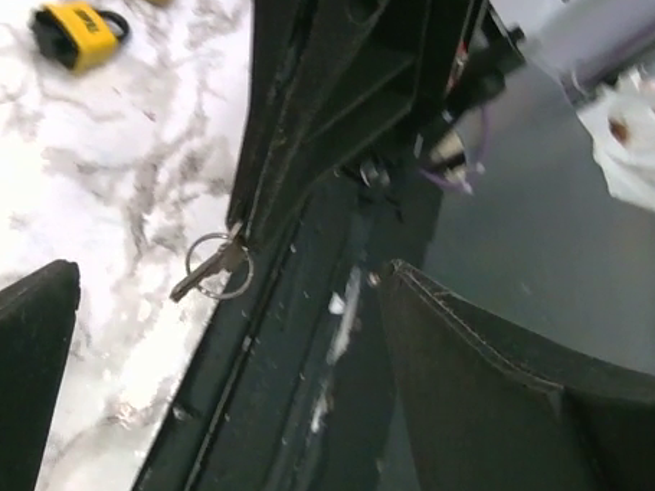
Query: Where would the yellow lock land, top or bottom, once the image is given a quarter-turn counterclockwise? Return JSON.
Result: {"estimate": "bottom"}
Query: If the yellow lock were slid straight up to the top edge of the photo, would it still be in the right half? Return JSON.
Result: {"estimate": "no"}
